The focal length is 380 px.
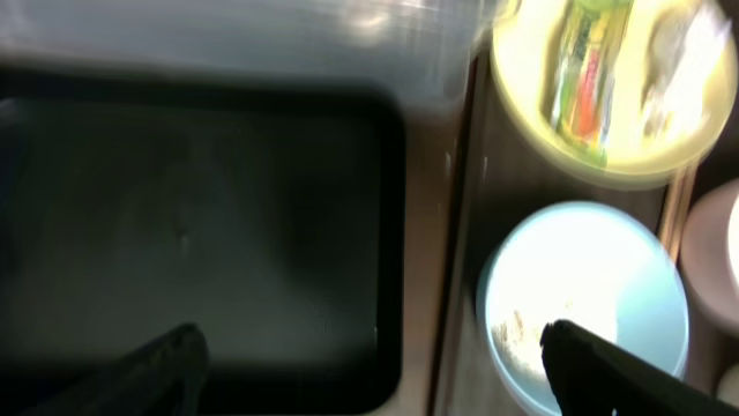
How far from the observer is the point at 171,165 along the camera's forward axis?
0.241m

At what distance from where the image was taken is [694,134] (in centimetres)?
26.7

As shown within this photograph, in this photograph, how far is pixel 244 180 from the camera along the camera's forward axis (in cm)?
24.4

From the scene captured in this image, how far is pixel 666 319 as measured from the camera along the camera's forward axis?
0.219 metres

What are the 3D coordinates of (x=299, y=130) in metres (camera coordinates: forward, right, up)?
(0.253, -0.049, 0.053)

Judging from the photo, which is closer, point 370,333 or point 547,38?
point 370,333

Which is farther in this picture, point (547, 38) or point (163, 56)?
point (547, 38)

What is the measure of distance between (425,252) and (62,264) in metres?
0.226

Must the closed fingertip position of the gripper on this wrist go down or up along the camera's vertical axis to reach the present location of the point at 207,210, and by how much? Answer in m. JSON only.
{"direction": "up", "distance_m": 0.032}

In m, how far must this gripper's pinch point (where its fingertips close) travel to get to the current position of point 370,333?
0.150

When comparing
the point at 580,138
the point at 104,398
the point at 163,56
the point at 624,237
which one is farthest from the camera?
the point at 580,138

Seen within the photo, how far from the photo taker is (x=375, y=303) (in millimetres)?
242

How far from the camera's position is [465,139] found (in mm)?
267

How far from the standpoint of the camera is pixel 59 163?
235mm

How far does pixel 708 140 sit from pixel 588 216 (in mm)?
126

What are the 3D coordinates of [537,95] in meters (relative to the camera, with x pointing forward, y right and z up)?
(0.273, 0.121, 0.083)

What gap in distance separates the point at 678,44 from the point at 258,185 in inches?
12.14

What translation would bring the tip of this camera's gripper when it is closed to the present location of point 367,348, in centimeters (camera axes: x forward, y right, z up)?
(14.2, -0.2, -5.5)

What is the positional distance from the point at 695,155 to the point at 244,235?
1.026 feet

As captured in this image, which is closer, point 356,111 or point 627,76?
point 356,111

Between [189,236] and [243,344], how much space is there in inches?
2.97

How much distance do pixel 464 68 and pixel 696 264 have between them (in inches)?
8.07

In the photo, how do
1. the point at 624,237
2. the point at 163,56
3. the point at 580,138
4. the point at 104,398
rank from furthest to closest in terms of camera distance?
the point at 580,138
the point at 163,56
the point at 624,237
the point at 104,398

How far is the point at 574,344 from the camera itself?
0.078 metres

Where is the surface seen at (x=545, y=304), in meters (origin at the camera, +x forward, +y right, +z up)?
(0.248, 0.115, -0.064)

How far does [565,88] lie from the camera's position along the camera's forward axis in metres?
0.273

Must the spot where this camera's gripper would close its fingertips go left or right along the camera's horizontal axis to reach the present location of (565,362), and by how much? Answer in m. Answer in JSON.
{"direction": "right", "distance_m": 0.043}
